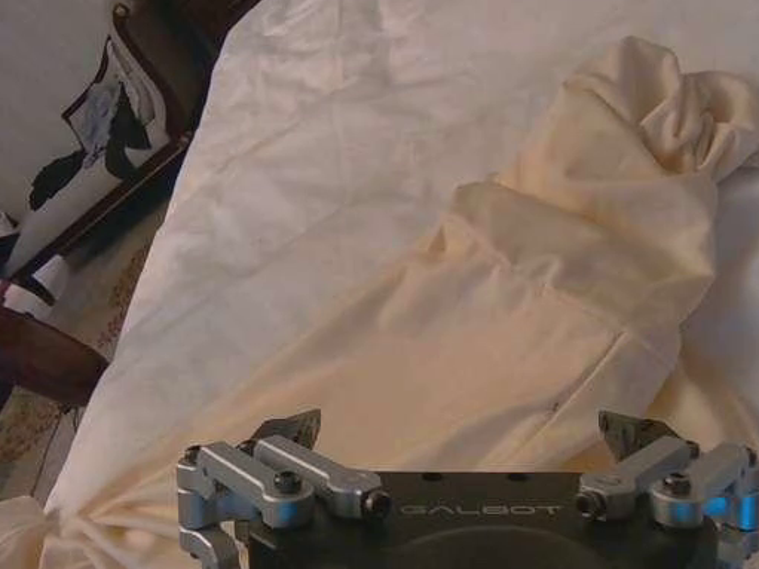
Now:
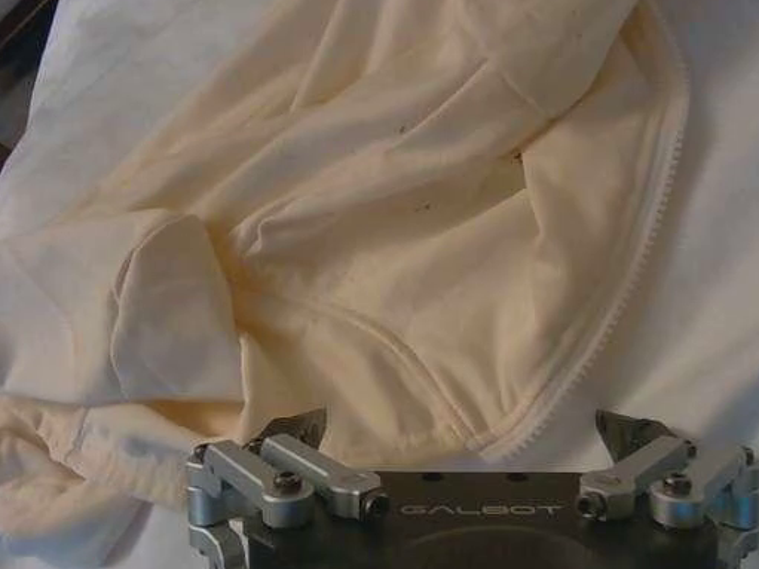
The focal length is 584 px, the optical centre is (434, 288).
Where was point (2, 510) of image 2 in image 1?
out of view
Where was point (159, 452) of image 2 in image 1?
out of view
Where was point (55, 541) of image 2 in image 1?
out of view
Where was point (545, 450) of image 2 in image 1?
out of view
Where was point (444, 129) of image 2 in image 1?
[497, 432]
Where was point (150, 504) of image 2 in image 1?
out of view
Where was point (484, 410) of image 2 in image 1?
out of view
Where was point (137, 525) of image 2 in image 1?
out of view
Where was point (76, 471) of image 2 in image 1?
out of view
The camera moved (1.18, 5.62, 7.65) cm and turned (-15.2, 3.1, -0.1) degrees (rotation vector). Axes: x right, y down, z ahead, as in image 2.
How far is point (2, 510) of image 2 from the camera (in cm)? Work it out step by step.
In image 1: out of view, so can't triangulate
Depth by eye ≈ 32.0 cm
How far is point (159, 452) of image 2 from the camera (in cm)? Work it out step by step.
In image 1: out of view, so can't triangulate
Depth by eye ≈ 28.9 cm
